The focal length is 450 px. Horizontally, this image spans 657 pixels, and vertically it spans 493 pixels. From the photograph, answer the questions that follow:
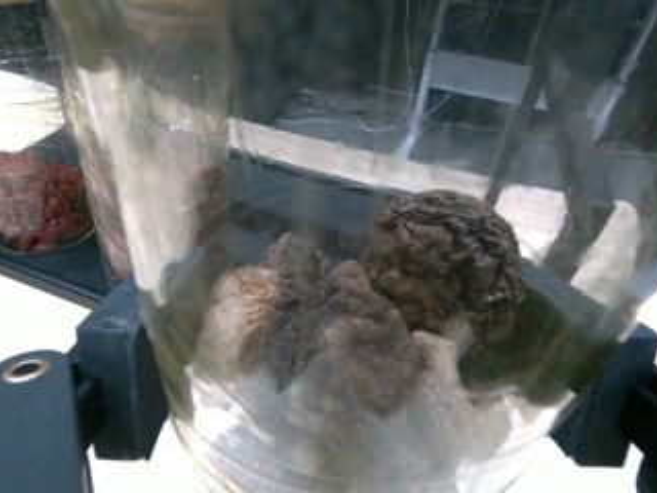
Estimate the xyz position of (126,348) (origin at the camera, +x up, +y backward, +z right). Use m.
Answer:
(-0.016, -0.068, -0.032)

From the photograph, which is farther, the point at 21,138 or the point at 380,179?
the point at 21,138

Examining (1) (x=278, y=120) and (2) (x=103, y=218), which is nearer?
(1) (x=278, y=120)

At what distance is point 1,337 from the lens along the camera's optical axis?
227mm

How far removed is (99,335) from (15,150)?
220 millimetres

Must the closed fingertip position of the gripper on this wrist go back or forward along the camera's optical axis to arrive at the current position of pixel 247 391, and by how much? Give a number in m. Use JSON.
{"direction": "back", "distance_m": 0.055}

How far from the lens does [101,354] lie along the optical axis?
6.8 centimetres

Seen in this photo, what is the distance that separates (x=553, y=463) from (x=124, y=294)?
0.211 meters

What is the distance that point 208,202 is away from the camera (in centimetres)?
4.7

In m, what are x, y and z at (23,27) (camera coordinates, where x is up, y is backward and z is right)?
(0.105, -0.202, -0.146)

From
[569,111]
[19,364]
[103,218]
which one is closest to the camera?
[569,111]

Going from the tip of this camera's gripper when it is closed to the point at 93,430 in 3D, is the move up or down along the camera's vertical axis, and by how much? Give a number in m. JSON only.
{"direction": "down", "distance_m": 0.023}

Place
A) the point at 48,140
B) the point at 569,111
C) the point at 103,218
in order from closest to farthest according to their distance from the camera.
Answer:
the point at 569,111
the point at 103,218
the point at 48,140

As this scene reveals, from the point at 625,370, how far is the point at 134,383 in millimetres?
78

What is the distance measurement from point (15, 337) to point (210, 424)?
224 mm

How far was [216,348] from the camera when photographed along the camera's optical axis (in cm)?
5.6

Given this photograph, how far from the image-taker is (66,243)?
0.890ft

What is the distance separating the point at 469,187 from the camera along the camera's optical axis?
0.044 m

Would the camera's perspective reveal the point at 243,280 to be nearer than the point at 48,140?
Yes

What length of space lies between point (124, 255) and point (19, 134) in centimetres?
9.0

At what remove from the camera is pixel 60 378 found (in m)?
0.060

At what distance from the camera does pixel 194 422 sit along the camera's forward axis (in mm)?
68

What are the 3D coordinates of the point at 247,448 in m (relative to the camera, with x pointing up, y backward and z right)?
(-0.029, -0.064, -0.012)

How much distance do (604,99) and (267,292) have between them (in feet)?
0.120

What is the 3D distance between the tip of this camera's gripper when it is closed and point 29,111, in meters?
0.208

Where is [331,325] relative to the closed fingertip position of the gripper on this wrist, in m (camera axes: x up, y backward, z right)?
(-0.002, 0.062, -0.001)

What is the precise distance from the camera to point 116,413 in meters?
0.070
